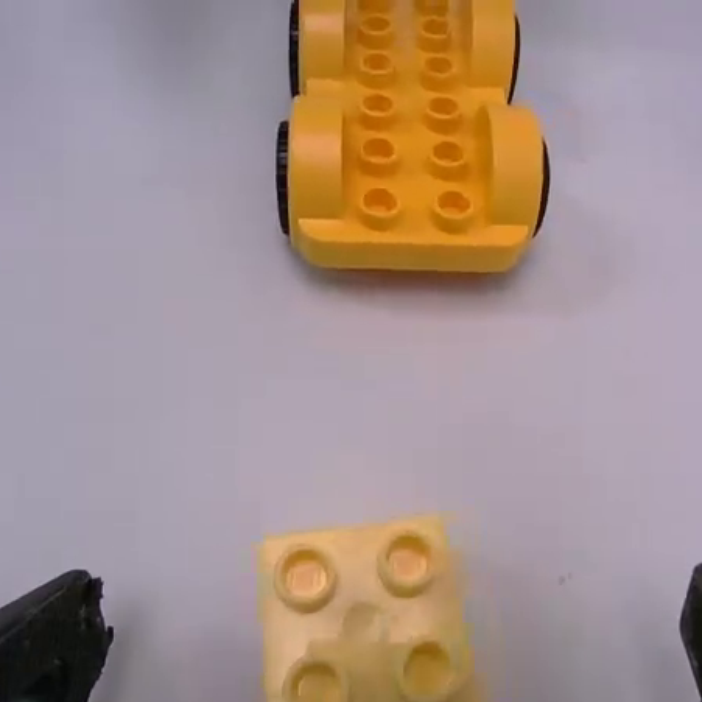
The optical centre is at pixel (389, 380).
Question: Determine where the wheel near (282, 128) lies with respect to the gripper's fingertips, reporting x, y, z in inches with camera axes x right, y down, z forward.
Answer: (-1.0, -3.6, 1.6)

